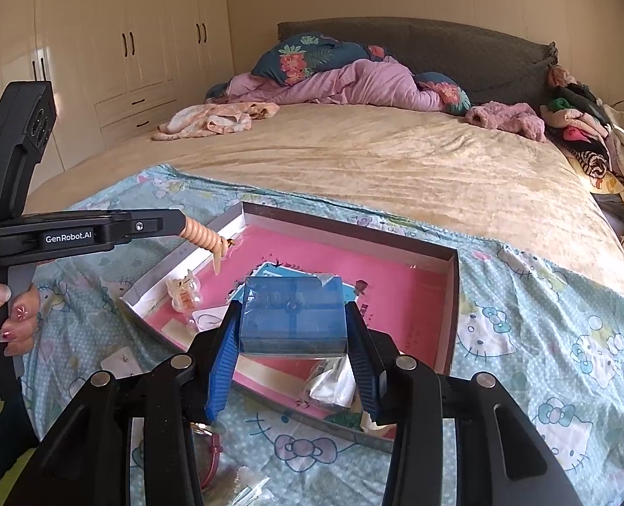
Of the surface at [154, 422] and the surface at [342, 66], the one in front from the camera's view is the surface at [154, 422].
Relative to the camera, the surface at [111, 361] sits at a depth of 21.2 centimetres.
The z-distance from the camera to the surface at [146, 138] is 101.3 centimetres.
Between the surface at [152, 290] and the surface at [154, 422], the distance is 27.1 centimetres.
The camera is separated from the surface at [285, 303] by 10.5 centimetres.
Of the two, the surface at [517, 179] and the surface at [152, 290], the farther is the surface at [517, 179].
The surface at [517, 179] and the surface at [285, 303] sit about 75.2 centimetres from each other.
